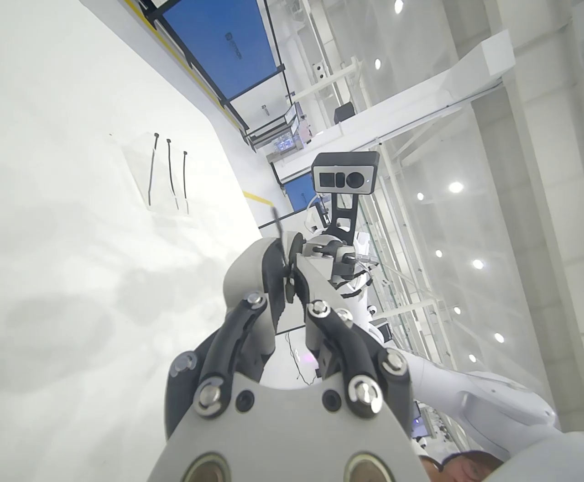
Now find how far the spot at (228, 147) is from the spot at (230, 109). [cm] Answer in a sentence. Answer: The real-world distance between the spot at (230, 109) and the spot at (228, 147) is approximately 84.0 centimetres.
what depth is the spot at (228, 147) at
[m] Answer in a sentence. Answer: The distance from the camera to the spot at (228, 147) is 2.486 metres.
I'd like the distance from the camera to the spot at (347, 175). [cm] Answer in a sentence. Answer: The range from the camera to the spot at (347, 175) is 20.8 centimetres.
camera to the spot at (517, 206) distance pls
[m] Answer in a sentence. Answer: From where the picture was taken, the spot at (517, 206) is about 2.486 metres away.
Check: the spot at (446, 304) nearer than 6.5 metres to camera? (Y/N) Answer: Y
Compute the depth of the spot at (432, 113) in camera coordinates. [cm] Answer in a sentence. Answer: From where the picture was taken, the spot at (432, 113) is about 275.2 centimetres away.
